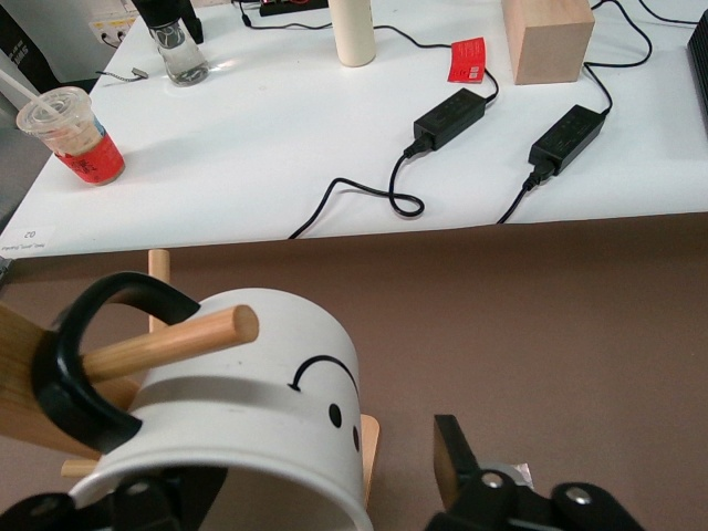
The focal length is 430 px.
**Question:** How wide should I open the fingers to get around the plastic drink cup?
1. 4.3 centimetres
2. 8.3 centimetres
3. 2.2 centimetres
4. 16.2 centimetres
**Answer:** 2

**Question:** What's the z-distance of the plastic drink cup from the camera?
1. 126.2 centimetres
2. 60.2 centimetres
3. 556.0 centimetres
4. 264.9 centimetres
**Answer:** 2

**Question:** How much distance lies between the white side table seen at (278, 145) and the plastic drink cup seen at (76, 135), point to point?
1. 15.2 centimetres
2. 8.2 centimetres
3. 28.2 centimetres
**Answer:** 3

